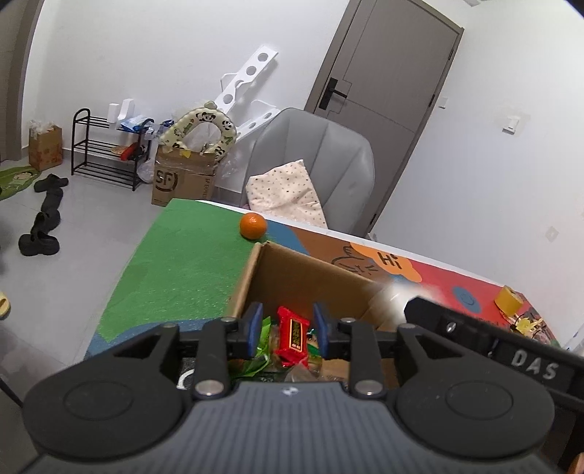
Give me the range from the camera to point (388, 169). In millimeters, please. 1920 millimeters
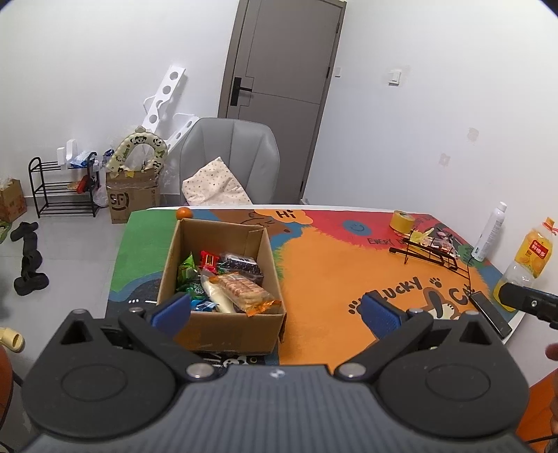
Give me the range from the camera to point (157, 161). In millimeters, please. 1583 millimeters
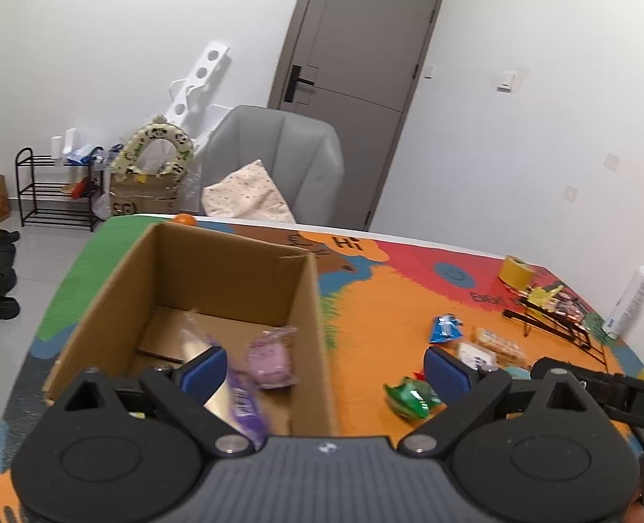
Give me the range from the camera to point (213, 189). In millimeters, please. 948 millimeters
